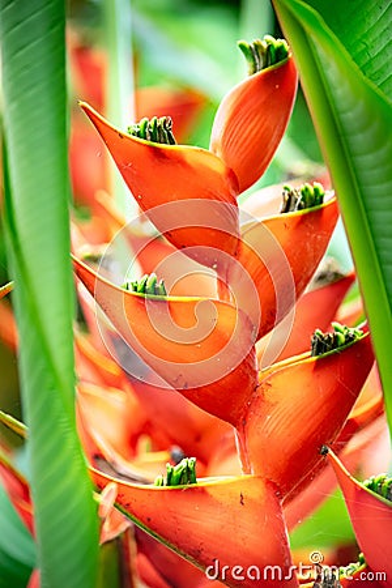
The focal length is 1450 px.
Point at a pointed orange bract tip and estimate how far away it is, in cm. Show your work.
Position in the image: (184, 343)
Endpoints: (73, 261), (254, 388)
Apparent size = √((254 − 73)² + (388 − 261)²) = 221 px
Physical size ≈ 10.0 cm
Distance = focal length × physical size / apparent size = 1450 × 10.0 / 221 = 65.6 cm
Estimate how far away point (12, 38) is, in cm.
59.4
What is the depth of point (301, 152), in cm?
75.9
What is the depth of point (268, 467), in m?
0.669
